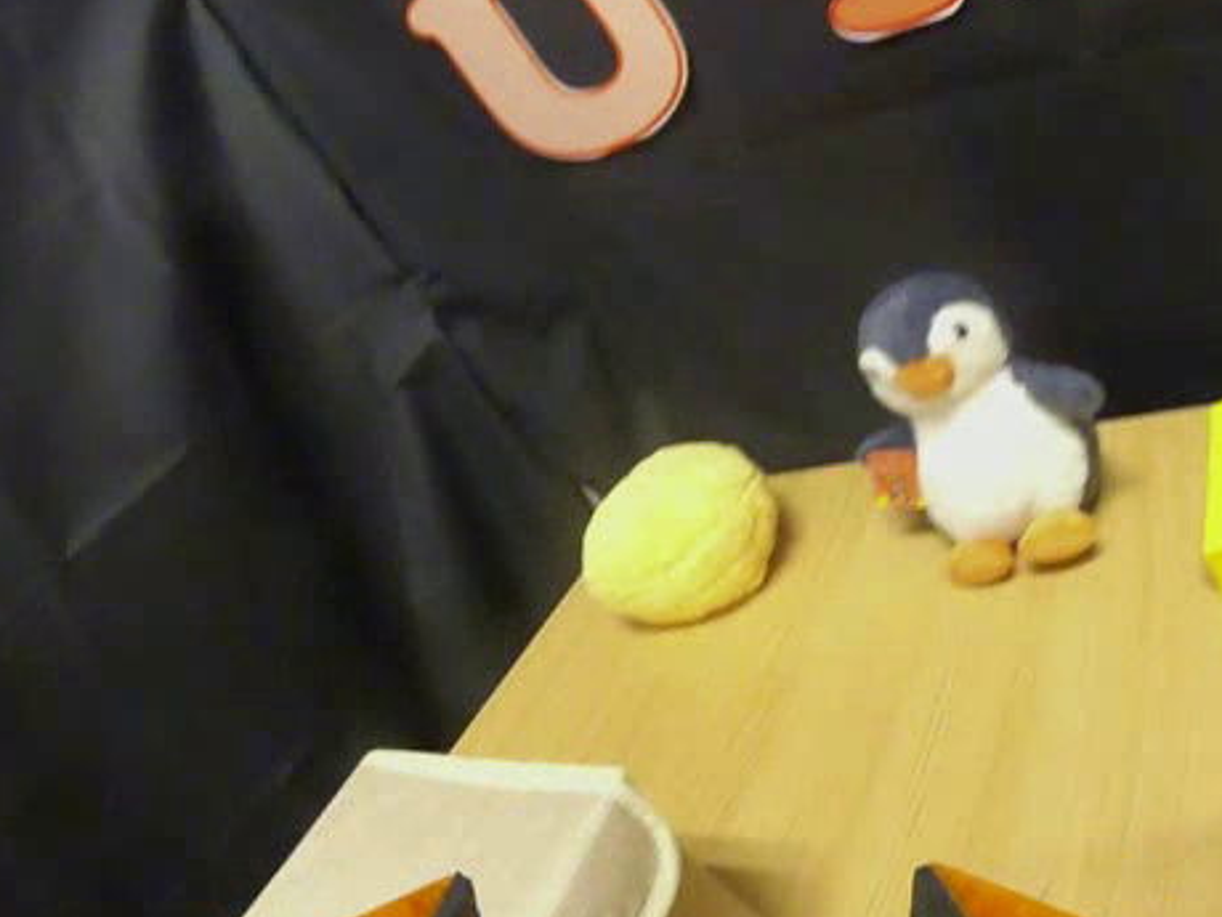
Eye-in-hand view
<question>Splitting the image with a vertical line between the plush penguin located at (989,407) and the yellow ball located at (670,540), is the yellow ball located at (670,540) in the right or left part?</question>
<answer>left</answer>
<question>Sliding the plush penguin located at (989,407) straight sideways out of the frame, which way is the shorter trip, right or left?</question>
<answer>right</answer>
